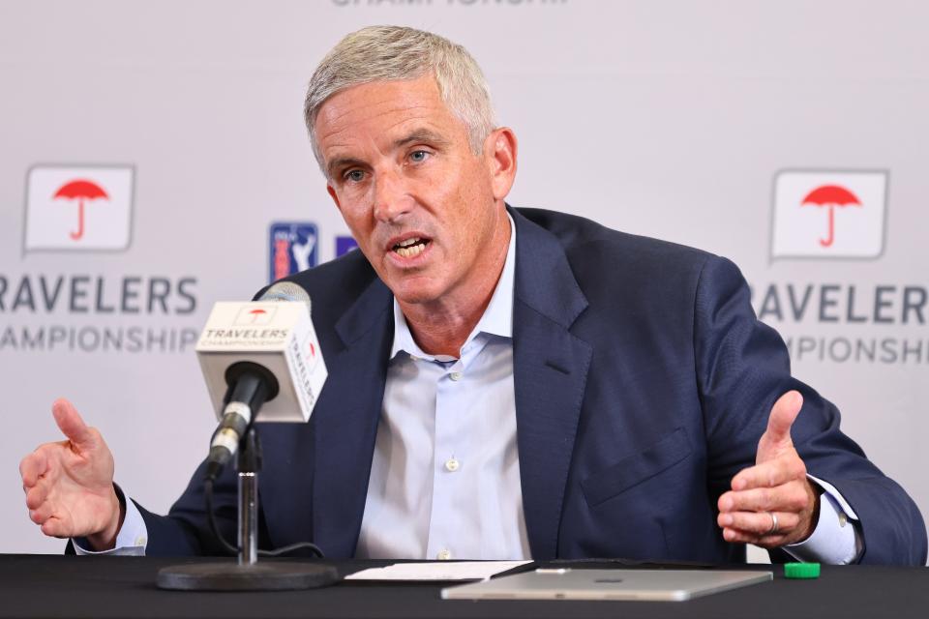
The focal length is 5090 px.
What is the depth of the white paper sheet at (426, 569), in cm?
441.7
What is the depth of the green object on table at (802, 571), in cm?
436.8
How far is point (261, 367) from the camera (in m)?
4.316
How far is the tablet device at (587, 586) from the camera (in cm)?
427.4
